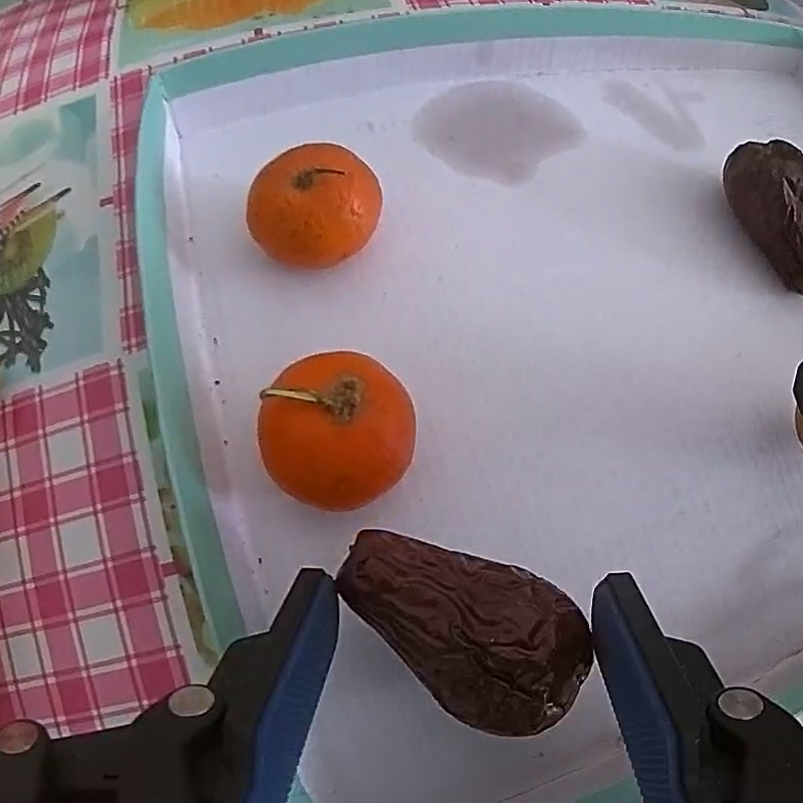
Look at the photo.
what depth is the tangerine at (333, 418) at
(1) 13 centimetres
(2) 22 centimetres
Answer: (1)
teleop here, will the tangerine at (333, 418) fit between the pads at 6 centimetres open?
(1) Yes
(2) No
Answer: (1)
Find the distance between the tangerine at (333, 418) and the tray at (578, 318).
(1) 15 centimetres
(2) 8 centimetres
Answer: (2)
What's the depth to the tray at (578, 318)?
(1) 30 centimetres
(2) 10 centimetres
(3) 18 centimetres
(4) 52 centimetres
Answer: (3)
